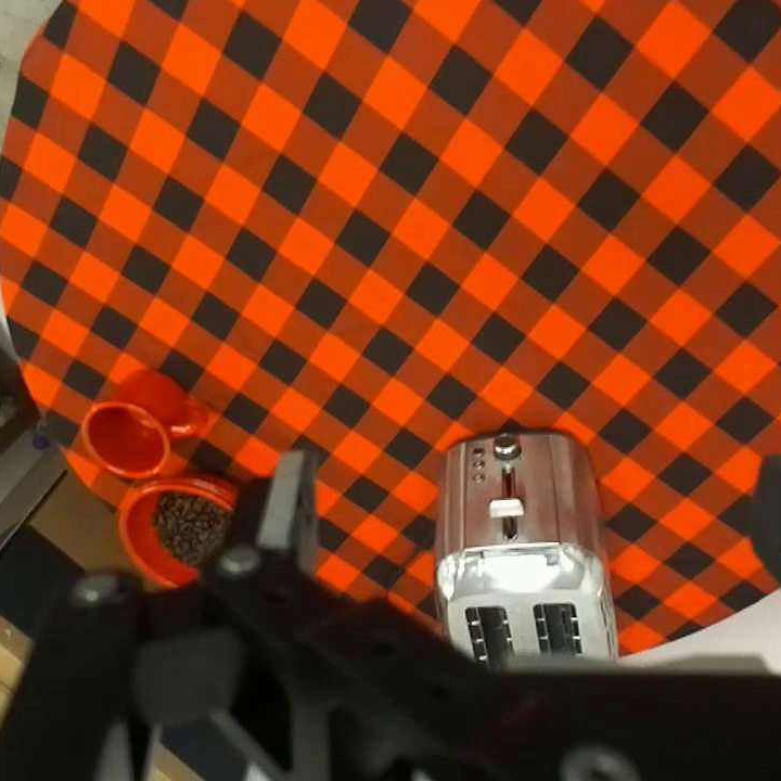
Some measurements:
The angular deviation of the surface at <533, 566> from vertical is 52°.
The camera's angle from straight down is 32°.
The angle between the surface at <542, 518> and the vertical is 8°.
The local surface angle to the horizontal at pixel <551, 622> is 6°.
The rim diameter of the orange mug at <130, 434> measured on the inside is 3 in.
